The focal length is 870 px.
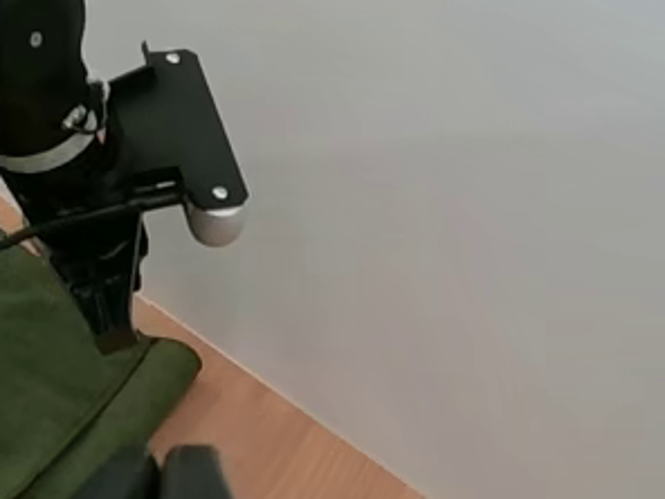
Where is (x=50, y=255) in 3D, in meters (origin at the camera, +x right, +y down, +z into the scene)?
(-0.145, 0.003, 0.438)

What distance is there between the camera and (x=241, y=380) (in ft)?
2.191

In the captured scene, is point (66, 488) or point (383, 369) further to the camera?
point (383, 369)

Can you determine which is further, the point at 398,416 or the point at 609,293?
the point at 398,416

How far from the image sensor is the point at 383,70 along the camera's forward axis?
531 millimetres

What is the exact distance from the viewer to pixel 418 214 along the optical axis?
563mm

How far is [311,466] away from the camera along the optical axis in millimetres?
631

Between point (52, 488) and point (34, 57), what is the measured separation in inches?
11.48

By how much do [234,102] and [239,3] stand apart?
0.067m

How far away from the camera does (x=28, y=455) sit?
0.536 m

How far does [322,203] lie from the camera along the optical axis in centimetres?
59.0

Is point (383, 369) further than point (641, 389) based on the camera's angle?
Yes

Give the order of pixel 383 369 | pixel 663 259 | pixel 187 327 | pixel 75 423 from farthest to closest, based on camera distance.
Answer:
pixel 187 327
pixel 383 369
pixel 75 423
pixel 663 259

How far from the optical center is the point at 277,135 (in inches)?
22.90

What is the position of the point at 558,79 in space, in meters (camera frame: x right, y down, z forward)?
(0.124, -0.094, 0.492)

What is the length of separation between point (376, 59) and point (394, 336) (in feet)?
0.635

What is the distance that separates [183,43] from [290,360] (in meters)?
0.246

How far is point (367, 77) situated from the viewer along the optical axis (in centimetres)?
53.8

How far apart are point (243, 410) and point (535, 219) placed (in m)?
0.259

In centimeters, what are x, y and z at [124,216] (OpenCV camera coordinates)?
(-10.5, -1.7, 43.4)

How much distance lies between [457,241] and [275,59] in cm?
16.4

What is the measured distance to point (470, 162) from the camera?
53.3cm

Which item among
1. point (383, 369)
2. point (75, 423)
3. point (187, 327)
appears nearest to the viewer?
point (75, 423)
